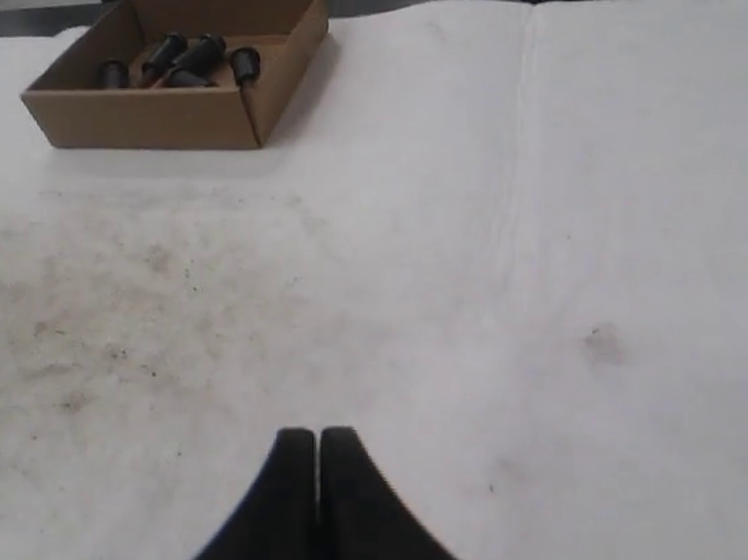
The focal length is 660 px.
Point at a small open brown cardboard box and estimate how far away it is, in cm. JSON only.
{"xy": [139, 128], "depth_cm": 40.7}
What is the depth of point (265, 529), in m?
0.083
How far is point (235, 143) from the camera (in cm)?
39.3
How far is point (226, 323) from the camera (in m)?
0.299
